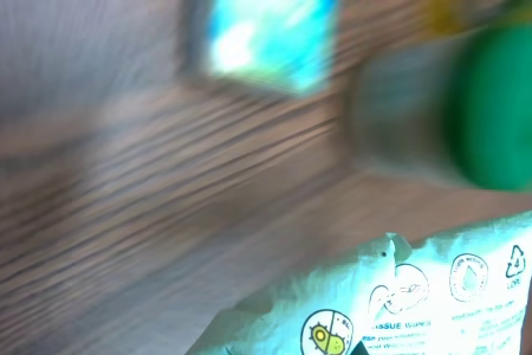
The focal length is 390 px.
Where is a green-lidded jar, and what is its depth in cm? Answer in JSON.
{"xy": [466, 105], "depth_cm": 14.4}
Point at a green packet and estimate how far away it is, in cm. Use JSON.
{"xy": [277, 342], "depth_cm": 7.3}
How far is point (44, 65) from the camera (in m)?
0.14
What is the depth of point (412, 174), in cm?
18.3
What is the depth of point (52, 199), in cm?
14.7
